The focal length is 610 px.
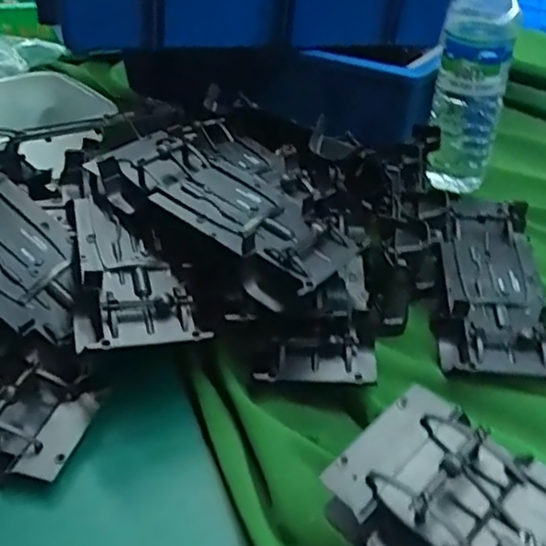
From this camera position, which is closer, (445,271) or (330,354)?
(330,354)

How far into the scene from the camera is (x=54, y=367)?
37.9 centimetres

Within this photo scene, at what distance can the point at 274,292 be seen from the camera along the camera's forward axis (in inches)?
14.55

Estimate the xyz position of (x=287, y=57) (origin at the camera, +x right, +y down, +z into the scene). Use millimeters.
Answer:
(13, -195, 543)

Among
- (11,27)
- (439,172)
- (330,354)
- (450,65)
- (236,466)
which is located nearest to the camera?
(236,466)

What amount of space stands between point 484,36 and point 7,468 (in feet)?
1.593

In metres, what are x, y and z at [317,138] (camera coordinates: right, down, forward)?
(0.034, -0.105, 0.466)

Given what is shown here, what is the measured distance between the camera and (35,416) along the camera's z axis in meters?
0.368

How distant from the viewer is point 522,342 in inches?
14.92

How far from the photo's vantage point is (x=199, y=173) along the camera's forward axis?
1.354 feet

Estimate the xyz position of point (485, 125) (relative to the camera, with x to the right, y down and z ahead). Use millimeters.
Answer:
(200, -139, 558)

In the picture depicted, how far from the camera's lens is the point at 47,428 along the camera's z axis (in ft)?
1.174

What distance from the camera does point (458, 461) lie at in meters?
0.249

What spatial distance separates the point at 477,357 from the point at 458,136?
26.6 centimetres

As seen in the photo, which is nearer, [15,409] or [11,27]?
[15,409]

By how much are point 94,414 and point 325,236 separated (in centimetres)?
17.4

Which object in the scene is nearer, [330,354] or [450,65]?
[330,354]

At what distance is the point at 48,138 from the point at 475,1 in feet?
1.194

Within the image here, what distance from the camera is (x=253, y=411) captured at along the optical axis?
351mm

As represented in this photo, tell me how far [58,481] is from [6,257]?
5.64 inches

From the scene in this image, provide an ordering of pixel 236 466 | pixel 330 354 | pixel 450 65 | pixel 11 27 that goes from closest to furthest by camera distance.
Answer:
pixel 236 466 < pixel 330 354 < pixel 450 65 < pixel 11 27

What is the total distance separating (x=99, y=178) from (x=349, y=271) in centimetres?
18.3

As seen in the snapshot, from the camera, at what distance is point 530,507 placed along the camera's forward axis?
0.244 m
